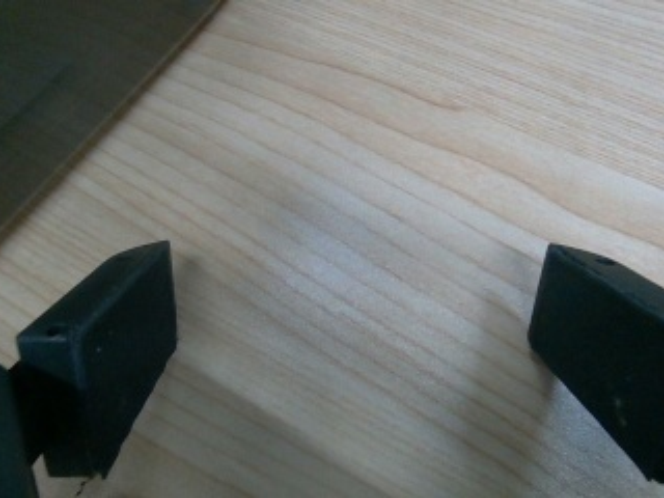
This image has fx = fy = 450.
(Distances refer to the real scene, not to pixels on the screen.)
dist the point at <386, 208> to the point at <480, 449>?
0.059 meters.

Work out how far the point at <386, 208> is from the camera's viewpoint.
0.118 meters.

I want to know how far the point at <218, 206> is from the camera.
0.116 meters.

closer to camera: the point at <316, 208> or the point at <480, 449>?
The point at <480, 449>.

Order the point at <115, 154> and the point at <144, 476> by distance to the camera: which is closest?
The point at <144, 476>.

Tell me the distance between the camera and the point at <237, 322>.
0.102 meters.

